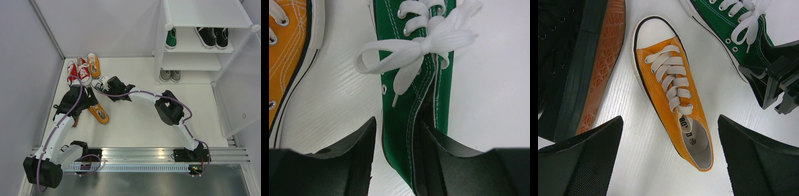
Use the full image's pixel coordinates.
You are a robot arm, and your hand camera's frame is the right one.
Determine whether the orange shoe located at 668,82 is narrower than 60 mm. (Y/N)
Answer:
N.
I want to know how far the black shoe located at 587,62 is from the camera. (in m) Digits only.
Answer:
0.182
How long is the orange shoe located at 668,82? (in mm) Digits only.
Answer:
227
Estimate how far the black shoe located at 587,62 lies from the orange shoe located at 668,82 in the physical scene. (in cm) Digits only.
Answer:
10.5
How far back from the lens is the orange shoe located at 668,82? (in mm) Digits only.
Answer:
227
